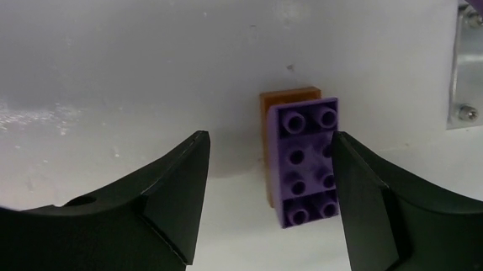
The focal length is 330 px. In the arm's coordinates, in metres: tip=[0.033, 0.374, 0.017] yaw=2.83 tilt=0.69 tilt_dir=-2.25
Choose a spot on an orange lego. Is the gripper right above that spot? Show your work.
Orange lego: pixel (301, 94)
Going straight down, the gripper lands at: (254, 124)
Offset right in the image ≈ 0.024 m
Offset up in the image ≈ 0.016 m
Image right, in the arm's axes = (cos(yaw), sin(yaw)) = (cos(2.83), sin(2.83)) = (-0.952, 0.307)
Image up, in the arm's axes = (-sin(yaw), cos(yaw)) = (-0.307, -0.952)
Move = offset right · image right + offset up · image up = 0.024 · (-0.952, 0.307) + 0.016 · (-0.307, -0.952) = (-0.028, -0.008) m
Goal = tip + move = (0.033, 0.374) + (-0.028, -0.008) = (0.005, 0.366) m
Distance to move = √((-0.028)² + (-0.008)²) = 0.029 m
Lined up (within 0.02 m)? 0.029 ≥ 0.02, so no
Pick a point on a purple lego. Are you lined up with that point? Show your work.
Purple lego: pixel (301, 128)
Going straight down, the gripper lands at: (254, 124)
Offset right in the image ≈ 0.016 m
Offset up in the image ≈ 0.005 m
Image right, in the arm's axes = (cos(yaw), sin(yaw)) = (cos(2.83), sin(2.83)) = (-0.952, 0.307)
Image up, in the arm's axes = (-sin(yaw), cos(yaw)) = (-0.307, -0.952)
Move = offset right · image right + offset up · image up = 0.016 · (-0.952, 0.307) + 0.005 · (-0.307, -0.952) = (-0.017, 0.000) m
Goal = tip + move = (0.033, 0.374) + (-0.017, 0.000) = (0.016, 0.374) m
Distance to move = √((-0.017)² + 0.000²) = 0.017 m
Lined up (within 0.02 m)? 0.017 < 0.02, so yes
